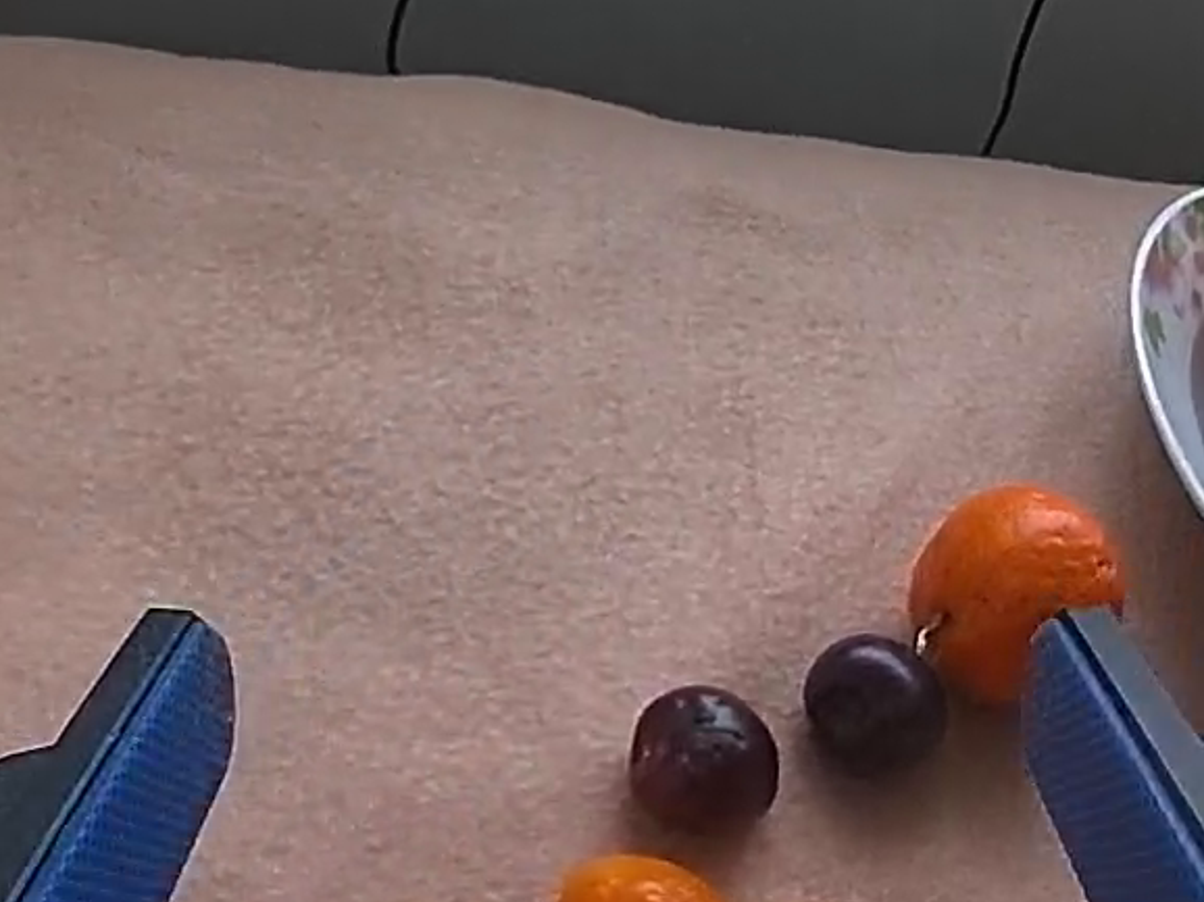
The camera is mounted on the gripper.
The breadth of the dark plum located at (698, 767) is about 1 inch.
